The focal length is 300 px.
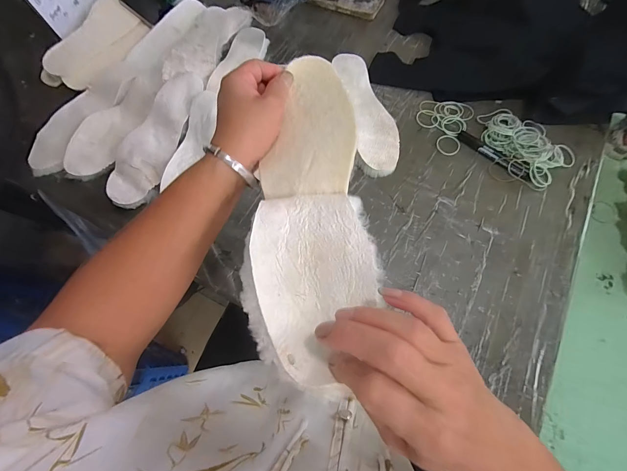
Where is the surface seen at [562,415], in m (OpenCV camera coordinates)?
(0.349, 0.253, 0.427)

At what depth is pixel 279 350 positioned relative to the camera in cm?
20.1

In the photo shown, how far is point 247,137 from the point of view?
0.904 feet

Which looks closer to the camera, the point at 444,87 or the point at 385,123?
the point at 385,123

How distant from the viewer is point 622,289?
0.48 meters

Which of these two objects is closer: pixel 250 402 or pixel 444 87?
pixel 250 402

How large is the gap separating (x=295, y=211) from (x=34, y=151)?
0.58 meters

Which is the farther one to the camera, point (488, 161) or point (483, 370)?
point (488, 161)

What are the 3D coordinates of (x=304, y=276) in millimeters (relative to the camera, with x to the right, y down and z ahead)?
(-7, 32, 239)

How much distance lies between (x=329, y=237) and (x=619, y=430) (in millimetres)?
512

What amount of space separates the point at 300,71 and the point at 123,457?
0.35m

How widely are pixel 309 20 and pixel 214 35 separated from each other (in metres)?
0.22

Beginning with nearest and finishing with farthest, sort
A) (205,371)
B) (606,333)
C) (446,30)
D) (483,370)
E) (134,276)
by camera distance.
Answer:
(134,276) → (205,371) → (483,370) → (606,333) → (446,30)

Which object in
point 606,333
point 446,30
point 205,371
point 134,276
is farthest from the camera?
point 446,30

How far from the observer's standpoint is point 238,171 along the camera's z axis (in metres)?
0.28

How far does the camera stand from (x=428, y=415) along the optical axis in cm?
16.1

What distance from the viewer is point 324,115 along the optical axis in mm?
298

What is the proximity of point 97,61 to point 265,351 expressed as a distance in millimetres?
751

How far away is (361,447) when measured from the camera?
0.27 m

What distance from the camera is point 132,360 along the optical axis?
28.4cm

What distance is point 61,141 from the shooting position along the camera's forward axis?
0.56 metres

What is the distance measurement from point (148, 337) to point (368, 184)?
0.39 m

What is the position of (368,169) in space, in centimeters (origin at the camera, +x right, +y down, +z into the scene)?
(9.4, -11.4, 52.6)
